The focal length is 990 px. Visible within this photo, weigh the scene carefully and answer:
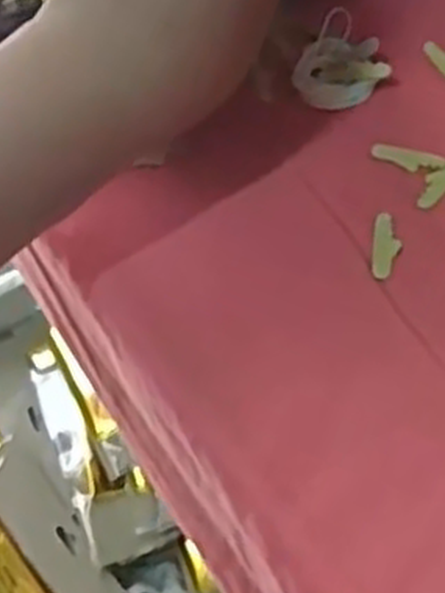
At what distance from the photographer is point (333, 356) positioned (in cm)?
32.5

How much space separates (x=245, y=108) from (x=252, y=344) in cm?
10.1

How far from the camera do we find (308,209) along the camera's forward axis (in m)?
0.353

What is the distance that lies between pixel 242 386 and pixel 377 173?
10.0cm

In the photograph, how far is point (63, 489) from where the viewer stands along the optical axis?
81.4cm

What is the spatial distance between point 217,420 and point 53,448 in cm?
54.3

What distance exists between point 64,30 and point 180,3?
0.036 meters

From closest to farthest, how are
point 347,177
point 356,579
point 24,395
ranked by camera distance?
point 356,579
point 347,177
point 24,395

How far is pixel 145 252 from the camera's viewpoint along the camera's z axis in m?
0.339

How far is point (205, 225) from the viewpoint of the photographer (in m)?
0.346

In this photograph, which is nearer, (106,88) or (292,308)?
(106,88)

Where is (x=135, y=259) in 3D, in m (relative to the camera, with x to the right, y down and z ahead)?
(-0.030, -0.013, 0.338)

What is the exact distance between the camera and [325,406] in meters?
0.314

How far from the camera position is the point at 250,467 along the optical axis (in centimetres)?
30.4

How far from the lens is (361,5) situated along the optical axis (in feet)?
1.313

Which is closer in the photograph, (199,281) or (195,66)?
(195,66)

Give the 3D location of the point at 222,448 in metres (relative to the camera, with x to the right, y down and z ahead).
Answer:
(0.000, 0.046, 0.308)

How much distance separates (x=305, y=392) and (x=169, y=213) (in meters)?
0.084

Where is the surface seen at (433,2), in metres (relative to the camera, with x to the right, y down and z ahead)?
(0.088, -0.123, 0.405)

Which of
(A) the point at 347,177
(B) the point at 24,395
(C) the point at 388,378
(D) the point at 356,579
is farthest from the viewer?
(B) the point at 24,395

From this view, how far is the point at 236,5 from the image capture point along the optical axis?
29.7 centimetres

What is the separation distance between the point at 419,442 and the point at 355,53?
157 mm

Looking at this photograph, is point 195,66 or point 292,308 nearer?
point 195,66
